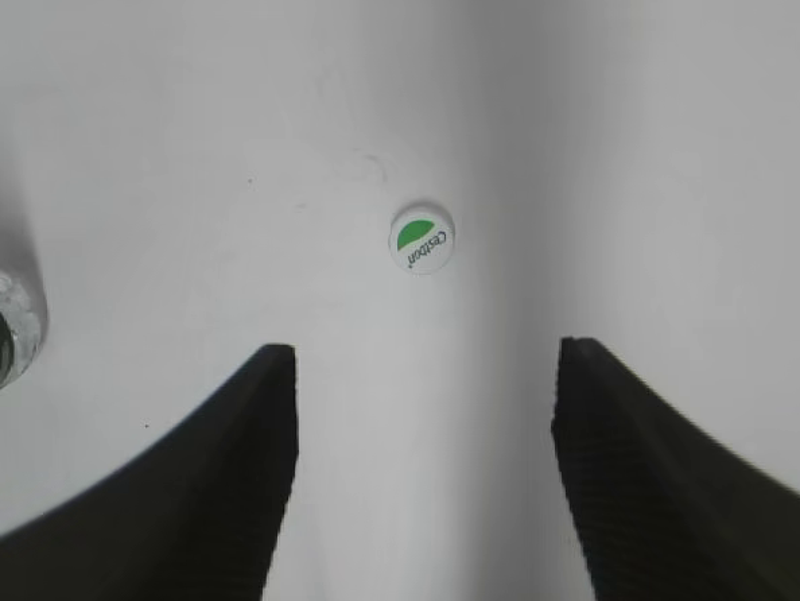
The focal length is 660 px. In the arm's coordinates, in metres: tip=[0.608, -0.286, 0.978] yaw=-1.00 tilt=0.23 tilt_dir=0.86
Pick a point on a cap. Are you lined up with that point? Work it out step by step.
Cap: at (420, 239)
Where the gripper would land: (446, 227)
Offset right in the picture ≈ -0.011 m
Offset up in the picture ≈ -0.005 m
Picture right, in the arm's axes = (cos(yaw), sin(yaw)) = (cos(-1.00), sin(-1.00)) = (0.540, -0.841)
Picture up, in the arm's axes = (-sin(yaw), cos(yaw)) = (0.841, 0.540)
Move = offset right × picture right + offset up × picture up = -0.011 × (0.540, -0.841) + (-0.005) × (0.841, 0.540) = (-0.010, 0.007) m
New position = tip + move = (0.608, -0.286) + (-0.010, 0.007) = (0.598, -0.279) m
Length of the move = √((-0.010)² + 0.007²) = 0.012 m
Lined up (within 0.02 m)? 0.012 < 0.02, so yes
